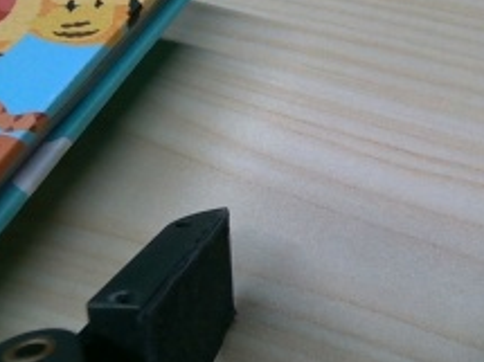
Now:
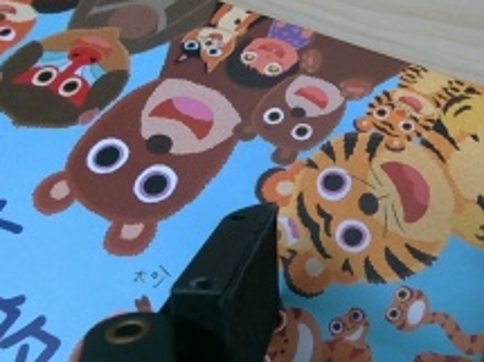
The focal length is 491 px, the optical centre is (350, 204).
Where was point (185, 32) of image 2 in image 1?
out of view
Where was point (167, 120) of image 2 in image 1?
out of view
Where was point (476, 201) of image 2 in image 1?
[65, 5]
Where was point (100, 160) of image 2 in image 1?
out of view
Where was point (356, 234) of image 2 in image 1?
out of view
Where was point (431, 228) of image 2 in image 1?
[6, 30]
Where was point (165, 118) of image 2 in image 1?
out of view
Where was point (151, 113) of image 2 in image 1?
out of view
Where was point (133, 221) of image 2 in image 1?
out of view
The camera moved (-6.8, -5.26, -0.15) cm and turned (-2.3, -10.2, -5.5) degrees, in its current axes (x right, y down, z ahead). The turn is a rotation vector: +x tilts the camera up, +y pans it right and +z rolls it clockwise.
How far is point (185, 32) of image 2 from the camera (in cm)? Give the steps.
In image 1: out of view, so can't triangulate
Depth ≈ 15.3 cm
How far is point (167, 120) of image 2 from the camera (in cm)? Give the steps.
In image 1: out of view, so can't triangulate
Depth ≈ 13.6 cm
